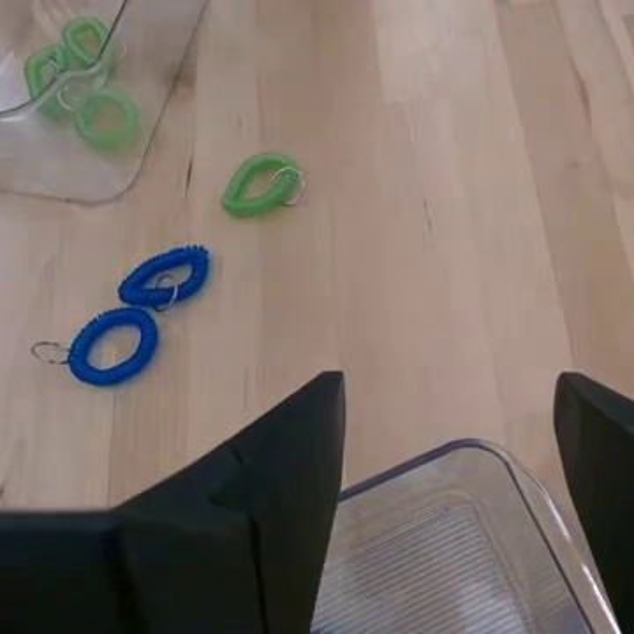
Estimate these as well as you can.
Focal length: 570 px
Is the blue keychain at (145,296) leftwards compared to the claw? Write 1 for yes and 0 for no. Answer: 1
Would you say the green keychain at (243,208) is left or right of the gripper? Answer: left
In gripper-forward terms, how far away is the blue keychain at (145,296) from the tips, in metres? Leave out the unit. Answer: 0.251
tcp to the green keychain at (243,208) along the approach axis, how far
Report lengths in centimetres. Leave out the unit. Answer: 29.3
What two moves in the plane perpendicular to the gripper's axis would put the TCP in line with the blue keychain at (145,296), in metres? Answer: 0.171 left, 0.060 down
